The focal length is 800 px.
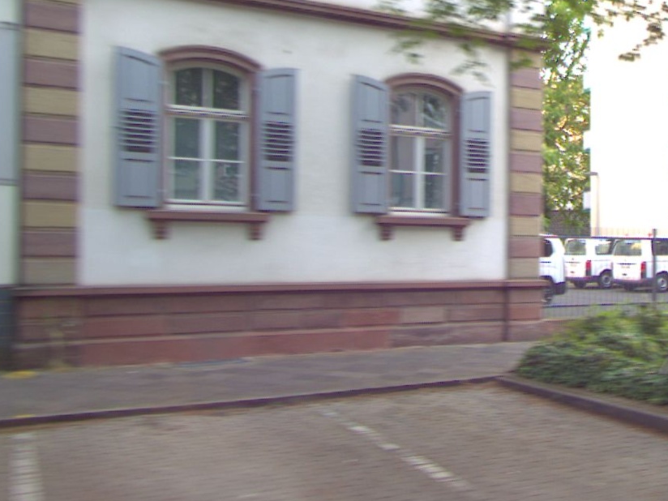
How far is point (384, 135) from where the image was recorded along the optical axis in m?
11.2

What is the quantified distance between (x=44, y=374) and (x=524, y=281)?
21.9 feet

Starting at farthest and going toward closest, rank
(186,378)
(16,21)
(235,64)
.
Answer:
(235,64) → (16,21) → (186,378)

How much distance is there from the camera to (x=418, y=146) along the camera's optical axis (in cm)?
1227

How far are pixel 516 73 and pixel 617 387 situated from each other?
19.2 feet

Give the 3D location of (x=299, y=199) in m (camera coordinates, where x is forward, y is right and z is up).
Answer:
(10.77, -0.42, 0.66)

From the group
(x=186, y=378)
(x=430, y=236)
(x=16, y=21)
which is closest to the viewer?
(x=186, y=378)

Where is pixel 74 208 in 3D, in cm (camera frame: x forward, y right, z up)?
(977, -294, 46)

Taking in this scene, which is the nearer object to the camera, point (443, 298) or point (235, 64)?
point (235, 64)

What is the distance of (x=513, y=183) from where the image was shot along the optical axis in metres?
11.9

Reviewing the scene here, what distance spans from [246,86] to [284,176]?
120 centimetres

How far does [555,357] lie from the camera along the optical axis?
8584 mm

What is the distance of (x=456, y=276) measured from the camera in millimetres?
11608

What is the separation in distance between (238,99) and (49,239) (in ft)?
9.22

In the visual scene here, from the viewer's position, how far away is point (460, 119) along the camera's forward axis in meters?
11.6

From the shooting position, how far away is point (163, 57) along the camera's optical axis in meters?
10.1

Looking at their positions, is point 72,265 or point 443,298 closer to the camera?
point 72,265

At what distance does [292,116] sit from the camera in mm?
10753

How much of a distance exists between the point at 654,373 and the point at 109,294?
6.25m

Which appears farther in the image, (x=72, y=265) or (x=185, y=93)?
(x=185, y=93)

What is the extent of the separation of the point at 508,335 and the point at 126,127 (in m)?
6.04

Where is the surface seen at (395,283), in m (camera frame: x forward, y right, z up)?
(11.23, 0.88, -0.44)

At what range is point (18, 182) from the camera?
31.1 feet
